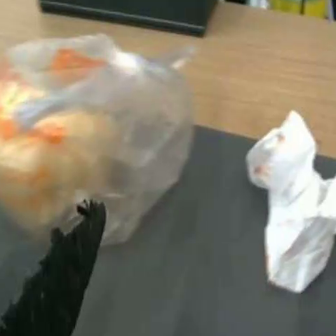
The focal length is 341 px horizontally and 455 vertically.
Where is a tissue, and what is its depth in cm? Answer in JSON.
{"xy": [306, 209], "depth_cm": 18.5}
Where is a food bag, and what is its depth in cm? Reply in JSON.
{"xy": [71, 139], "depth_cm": 15.3}
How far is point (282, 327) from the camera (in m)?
0.173
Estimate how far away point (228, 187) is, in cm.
23.1
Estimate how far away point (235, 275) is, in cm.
18.9
